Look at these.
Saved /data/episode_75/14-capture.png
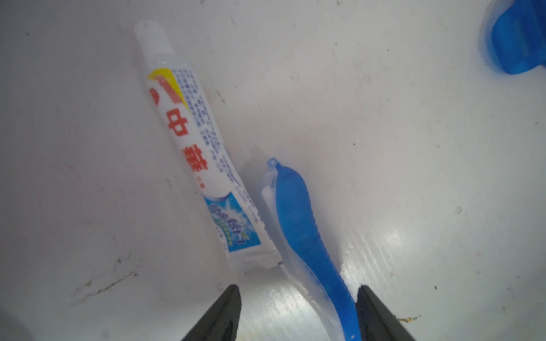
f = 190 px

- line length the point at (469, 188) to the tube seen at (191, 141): 5.8 inches
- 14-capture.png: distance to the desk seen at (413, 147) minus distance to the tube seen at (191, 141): 1.1 inches
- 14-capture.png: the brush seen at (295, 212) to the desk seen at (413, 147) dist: 2.9 inches
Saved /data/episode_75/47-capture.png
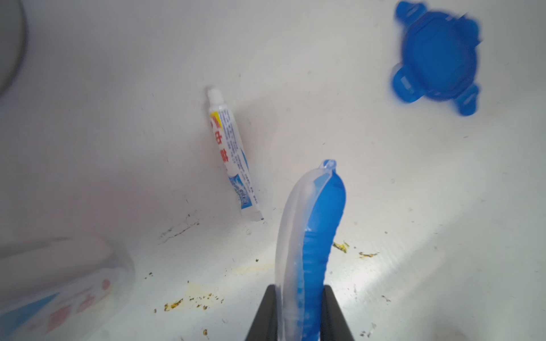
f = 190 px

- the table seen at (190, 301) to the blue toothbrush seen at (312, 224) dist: 5.2 inches
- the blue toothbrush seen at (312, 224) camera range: 3.4 inches
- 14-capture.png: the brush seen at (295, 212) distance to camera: 3.6 inches
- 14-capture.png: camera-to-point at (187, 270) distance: 3.8 inches
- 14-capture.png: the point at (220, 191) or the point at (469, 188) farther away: the point at (469, 188)
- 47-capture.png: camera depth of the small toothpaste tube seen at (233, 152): 6.3 inches
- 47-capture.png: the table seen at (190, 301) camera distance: 6.0 inches
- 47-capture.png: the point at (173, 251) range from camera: 6.0 inches
